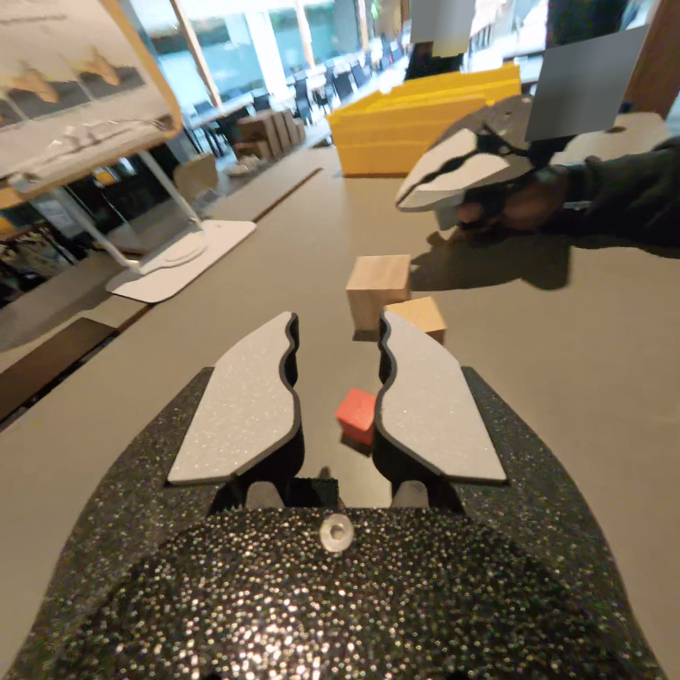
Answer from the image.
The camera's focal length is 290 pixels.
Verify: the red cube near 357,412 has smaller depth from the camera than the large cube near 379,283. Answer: yep
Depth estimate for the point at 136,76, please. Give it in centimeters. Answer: 41.5 centimeters.
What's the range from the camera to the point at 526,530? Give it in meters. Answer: It's 0.054 meters away.
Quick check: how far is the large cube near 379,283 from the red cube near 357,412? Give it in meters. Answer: approx 0.110 meters
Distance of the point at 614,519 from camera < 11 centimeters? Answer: nope
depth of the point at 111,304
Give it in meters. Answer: Looks like 0.421 meters.
